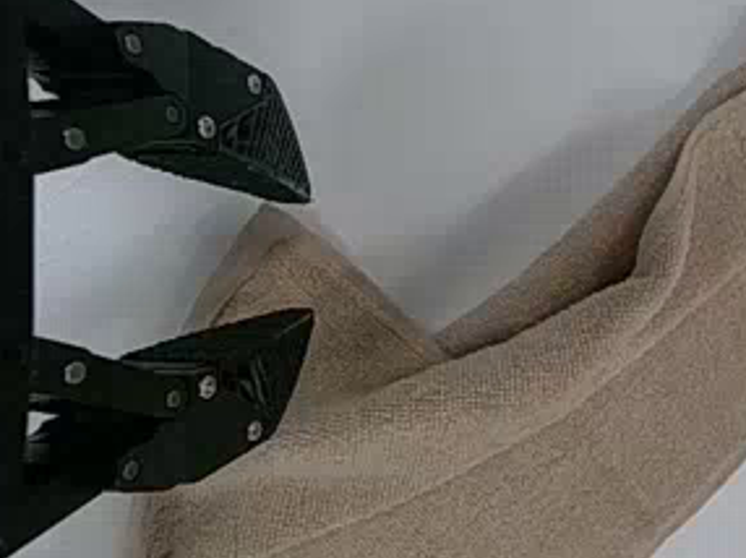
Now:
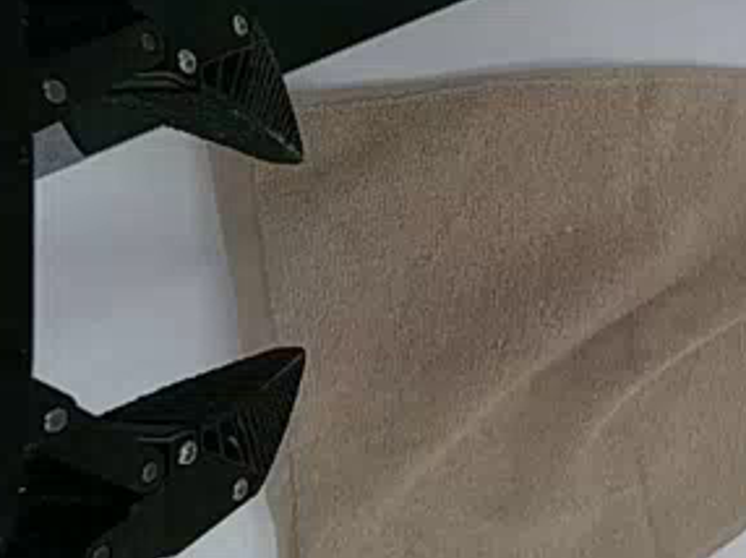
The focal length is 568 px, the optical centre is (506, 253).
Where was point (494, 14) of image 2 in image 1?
out of view
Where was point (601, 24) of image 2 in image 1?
out of view
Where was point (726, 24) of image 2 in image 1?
out of view
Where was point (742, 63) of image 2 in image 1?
out of view
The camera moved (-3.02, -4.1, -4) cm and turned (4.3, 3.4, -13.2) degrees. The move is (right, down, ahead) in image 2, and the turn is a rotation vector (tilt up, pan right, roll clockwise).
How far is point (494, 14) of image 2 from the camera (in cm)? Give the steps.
Match in image 1: out of view, so can't triangulate
Depth by eye ~ 25.7 cm
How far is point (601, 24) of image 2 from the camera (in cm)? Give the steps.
Match in image 1: out of view, so can't triangulate
Depth by eye ~ 27.8 cm
